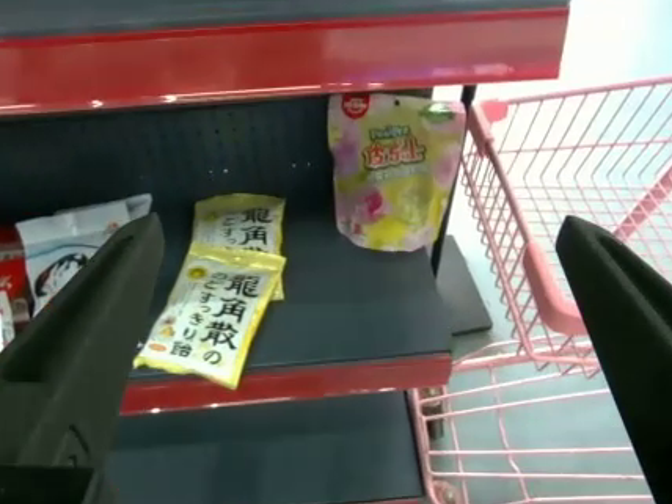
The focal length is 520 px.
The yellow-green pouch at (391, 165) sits 66.6 centimeters from the camera.
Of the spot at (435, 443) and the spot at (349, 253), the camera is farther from the spot at (435, 443).
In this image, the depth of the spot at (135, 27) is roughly 28.6 centimeters.
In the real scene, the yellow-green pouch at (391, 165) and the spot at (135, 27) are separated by 42.2 centimeters, point to point.
